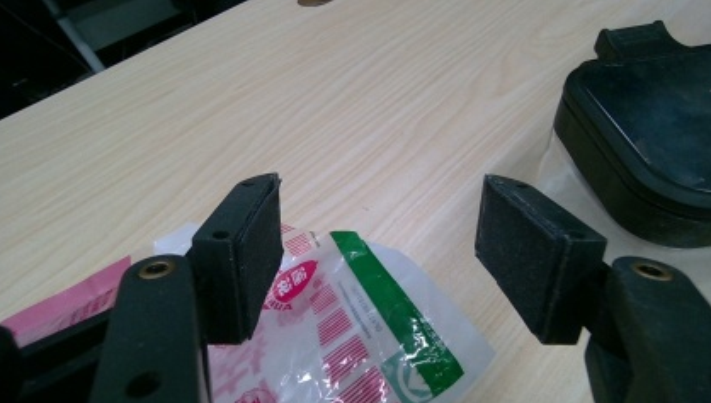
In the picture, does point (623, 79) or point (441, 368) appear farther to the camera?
point (623, 79)

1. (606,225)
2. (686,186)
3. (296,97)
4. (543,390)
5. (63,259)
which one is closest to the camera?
(686,186)

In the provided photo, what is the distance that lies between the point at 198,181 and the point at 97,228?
71 millimetres

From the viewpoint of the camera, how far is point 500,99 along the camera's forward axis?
0.272 metres

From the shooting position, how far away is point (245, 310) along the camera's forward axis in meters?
0.080

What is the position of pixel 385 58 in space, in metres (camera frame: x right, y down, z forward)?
(0.027, -0.128, 0.331)

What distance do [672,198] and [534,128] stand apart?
0.525ft

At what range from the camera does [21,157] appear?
312 millimetres

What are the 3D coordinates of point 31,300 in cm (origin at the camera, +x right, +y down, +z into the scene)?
(-19.1, 5.8, 21.6)

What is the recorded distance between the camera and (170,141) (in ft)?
0.972

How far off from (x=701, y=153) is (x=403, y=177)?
0.148m

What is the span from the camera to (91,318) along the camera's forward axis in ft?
0.228

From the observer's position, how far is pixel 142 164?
0.283m

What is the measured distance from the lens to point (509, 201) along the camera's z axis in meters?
0.092

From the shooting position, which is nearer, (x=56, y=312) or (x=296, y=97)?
(x=56, y=312)

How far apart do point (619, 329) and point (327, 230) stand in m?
0.167

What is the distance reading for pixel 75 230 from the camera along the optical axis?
0.248m
